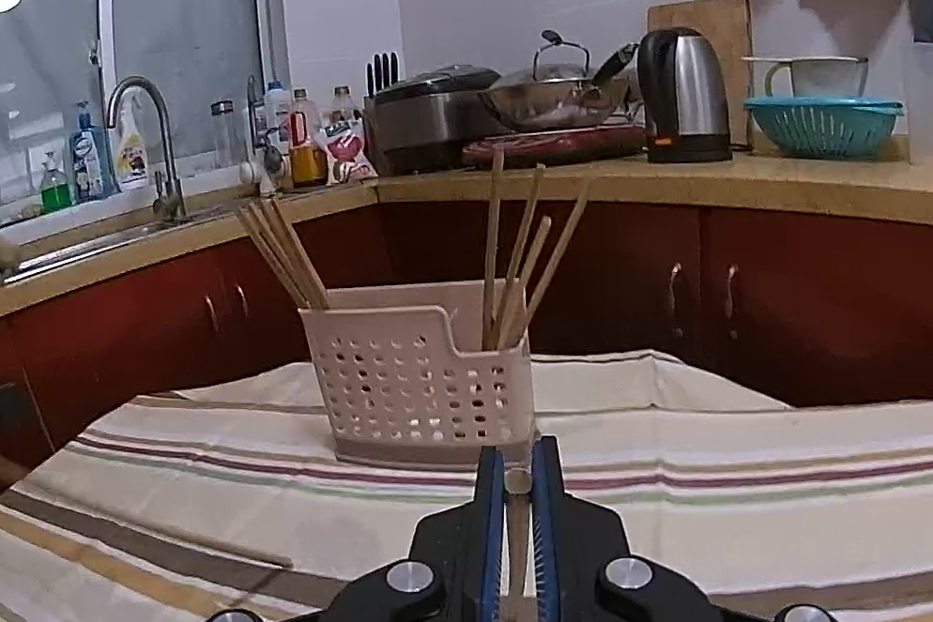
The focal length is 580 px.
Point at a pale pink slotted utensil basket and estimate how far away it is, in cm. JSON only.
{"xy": [409, 384], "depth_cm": 45.3}
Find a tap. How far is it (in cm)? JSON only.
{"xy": [170, 193], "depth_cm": 121.1}
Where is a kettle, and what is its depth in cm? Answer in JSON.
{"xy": [680, 79], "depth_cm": 83.2}
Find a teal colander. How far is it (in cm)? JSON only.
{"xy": [801, 126], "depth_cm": 84.7}
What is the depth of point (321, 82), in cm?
161.5
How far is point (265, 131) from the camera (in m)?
1.405
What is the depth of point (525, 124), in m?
1.120
